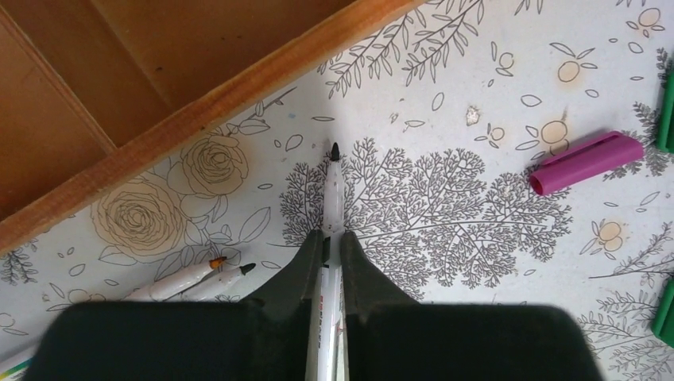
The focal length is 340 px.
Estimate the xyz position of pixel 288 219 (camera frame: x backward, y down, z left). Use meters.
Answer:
(-0.148, 0.011, 0.022)

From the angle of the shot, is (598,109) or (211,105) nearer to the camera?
(211,105)

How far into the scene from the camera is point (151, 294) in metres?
0.146

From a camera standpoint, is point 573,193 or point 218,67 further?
point 573,193

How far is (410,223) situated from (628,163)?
0.327 feet

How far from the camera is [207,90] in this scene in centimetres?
12.6

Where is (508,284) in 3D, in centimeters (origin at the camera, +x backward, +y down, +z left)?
(-16.6, 4.5, -8.3)

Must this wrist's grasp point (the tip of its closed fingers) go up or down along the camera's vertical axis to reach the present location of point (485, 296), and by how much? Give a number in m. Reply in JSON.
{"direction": "down", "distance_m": 0.031}

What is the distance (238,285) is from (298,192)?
53 millimetres

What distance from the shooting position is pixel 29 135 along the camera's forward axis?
128mm

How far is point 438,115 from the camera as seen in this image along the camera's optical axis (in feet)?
0.452

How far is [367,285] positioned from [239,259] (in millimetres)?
84

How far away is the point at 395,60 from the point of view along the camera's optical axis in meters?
0.130

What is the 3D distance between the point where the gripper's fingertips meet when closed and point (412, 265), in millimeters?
41

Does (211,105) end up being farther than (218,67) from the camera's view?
No

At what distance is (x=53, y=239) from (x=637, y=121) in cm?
25.3

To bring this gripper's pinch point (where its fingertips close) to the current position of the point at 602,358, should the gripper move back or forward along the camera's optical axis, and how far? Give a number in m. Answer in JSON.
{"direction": "forward", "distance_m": 0.036}

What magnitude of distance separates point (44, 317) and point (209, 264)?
0.086 meters

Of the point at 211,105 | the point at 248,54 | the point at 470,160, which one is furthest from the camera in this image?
the point at 470,160

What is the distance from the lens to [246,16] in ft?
0.390

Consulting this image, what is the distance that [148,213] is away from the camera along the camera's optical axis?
0.144 metres

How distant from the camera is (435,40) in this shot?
0.129 meters

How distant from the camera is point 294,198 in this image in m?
0.145

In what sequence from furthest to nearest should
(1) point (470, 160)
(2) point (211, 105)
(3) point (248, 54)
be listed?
1. (1) point (470, 160)
2. (3) point (248, 54)
3. (2) point (211, 105)

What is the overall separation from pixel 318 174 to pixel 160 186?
0.065 meters

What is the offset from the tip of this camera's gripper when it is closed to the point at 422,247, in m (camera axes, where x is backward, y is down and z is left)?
(-0.007, 0.005, -0.041)

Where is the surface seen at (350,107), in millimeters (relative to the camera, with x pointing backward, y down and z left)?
(-135, -34, -5)
